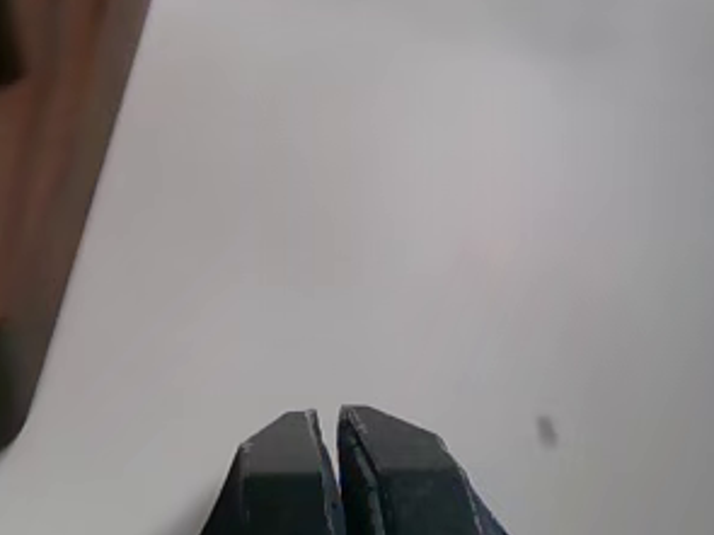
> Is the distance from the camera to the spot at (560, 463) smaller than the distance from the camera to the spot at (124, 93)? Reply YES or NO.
YES
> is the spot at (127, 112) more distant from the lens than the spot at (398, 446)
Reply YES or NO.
YES
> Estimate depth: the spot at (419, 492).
0.077 meters
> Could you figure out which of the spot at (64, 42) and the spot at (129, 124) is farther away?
The spot at (129, 124)
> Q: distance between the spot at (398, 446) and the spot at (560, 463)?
0.038 meters
